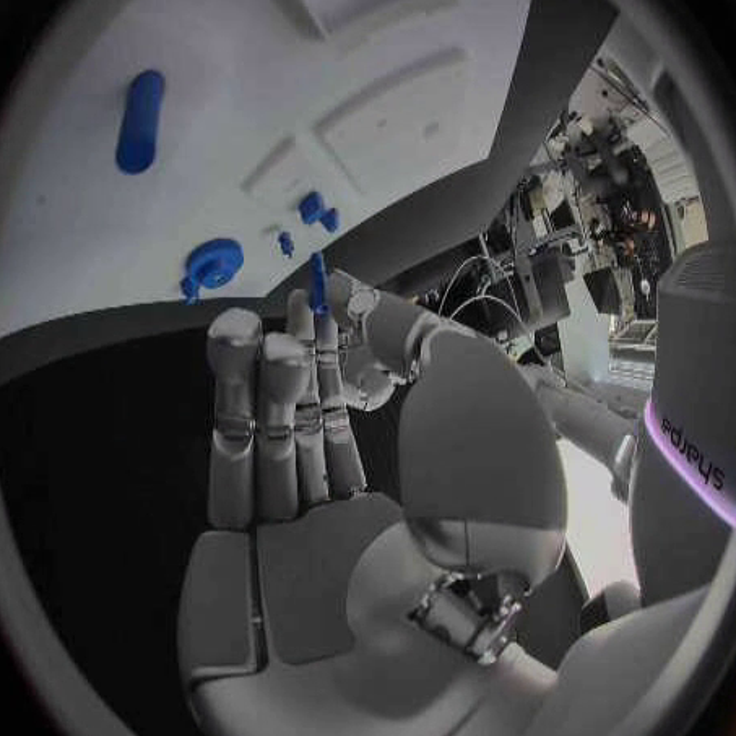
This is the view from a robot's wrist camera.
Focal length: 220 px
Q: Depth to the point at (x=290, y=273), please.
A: 13 in.
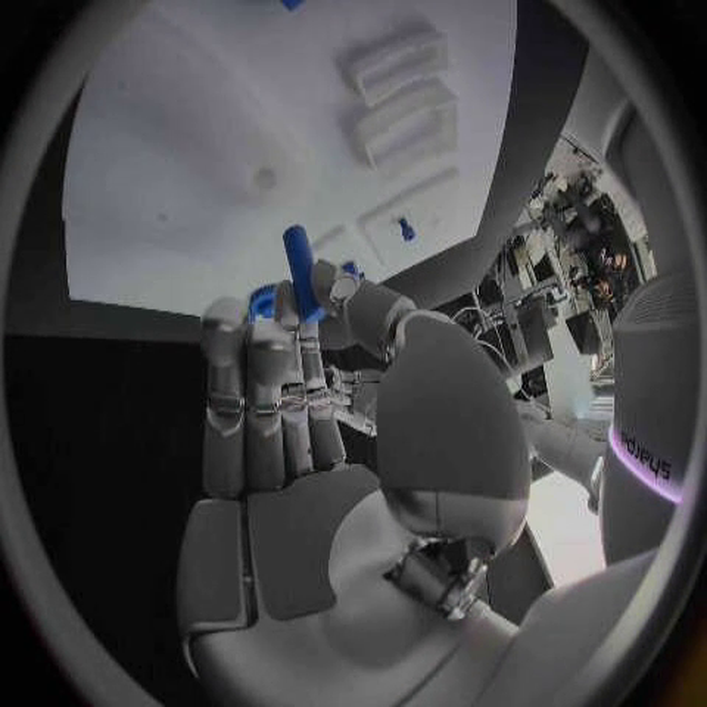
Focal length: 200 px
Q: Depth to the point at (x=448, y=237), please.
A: 10 in.
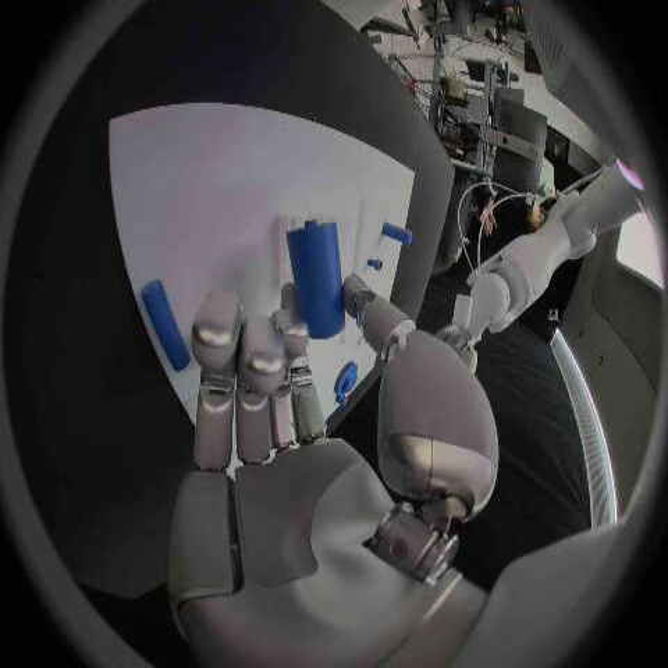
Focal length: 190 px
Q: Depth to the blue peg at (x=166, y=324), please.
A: 3 in.
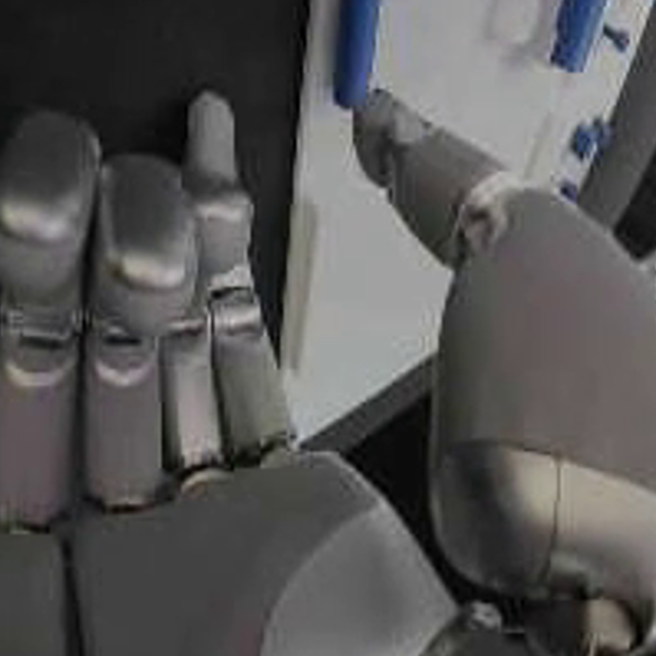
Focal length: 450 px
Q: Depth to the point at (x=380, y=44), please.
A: 6 in.
